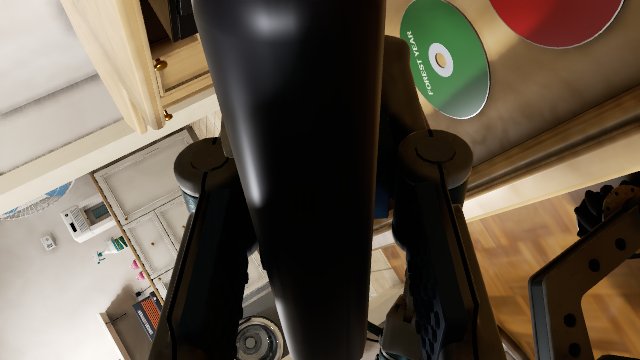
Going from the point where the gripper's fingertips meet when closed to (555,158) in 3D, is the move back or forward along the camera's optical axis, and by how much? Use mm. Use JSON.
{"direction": "forward", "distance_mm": 151}

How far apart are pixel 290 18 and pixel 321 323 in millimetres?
64

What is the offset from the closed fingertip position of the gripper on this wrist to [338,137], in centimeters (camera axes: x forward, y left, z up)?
(-8.0, -0.1, -1.4)

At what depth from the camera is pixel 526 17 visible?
14.59 inches

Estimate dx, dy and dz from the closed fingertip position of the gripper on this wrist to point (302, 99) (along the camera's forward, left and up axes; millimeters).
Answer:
(-86, 3, -11)

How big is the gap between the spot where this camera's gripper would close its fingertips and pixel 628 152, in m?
0.174

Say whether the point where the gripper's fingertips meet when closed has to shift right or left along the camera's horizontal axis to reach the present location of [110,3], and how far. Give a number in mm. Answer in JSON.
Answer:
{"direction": "left", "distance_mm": 178}

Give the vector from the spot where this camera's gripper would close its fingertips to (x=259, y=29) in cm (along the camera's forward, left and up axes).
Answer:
(-9.1, 0.6, -0.6)

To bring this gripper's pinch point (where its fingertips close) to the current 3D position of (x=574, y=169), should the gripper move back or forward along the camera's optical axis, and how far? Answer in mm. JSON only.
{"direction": "forward", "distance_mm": 136}

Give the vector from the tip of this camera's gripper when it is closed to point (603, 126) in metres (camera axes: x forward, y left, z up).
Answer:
(0.122, -0.140, 0.008)

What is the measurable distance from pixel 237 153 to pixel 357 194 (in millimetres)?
16

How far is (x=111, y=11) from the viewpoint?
0.458m

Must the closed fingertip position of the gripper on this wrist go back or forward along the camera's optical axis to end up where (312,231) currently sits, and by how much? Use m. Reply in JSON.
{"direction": "back", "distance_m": 0.067}

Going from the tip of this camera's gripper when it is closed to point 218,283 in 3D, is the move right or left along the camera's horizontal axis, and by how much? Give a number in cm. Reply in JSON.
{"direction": "left", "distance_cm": 1.8}

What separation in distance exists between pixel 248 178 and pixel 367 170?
0.048 ft

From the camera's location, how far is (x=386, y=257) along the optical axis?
180.6 cm

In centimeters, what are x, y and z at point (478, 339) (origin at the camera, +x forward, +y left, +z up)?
(8.1, -2.5, -2.5)

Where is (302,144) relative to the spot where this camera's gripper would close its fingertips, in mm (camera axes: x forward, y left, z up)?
(-81, 3, -15)

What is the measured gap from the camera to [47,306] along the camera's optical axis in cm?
427.1

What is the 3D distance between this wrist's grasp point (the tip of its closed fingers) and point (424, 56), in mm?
390
